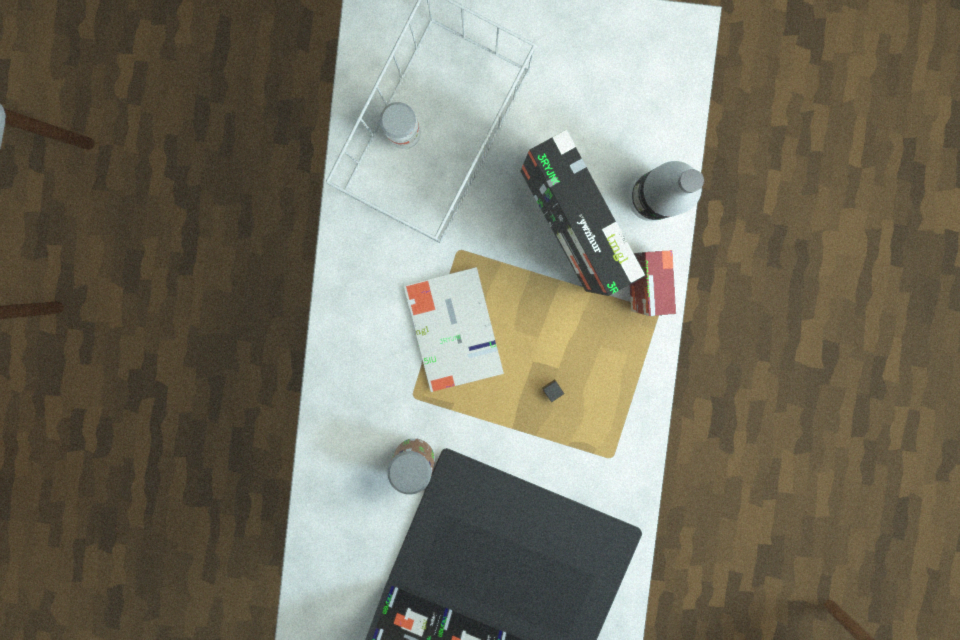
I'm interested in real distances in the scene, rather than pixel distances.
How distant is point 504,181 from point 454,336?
260mm

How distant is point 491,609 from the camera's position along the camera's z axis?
161.3 cm

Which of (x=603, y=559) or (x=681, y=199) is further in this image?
(x=603, y=559)

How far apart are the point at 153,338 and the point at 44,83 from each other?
62.5 centimetres

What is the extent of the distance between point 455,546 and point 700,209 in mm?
1058

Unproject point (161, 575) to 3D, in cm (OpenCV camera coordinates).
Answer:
(-73.9, 59.3, 231.4)

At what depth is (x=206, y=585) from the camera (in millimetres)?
2315

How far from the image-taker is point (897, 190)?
2273mm

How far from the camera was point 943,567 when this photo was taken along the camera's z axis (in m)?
2.316

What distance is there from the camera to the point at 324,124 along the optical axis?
2263 mm

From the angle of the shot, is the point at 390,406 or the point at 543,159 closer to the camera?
the point at 543,159

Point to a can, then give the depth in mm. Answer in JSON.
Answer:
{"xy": [411, 466], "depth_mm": 1490}

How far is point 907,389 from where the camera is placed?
2.295 meters

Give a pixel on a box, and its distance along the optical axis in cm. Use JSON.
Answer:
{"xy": [579, 216], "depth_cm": 131.1}

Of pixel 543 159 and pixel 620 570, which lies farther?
pixel 620 570

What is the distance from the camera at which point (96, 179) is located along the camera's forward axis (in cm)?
226.8

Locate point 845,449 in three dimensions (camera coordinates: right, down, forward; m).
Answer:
(0.844, 0.299, 2.302)

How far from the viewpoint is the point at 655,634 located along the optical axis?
2322 mm

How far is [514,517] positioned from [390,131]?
64.0 cm
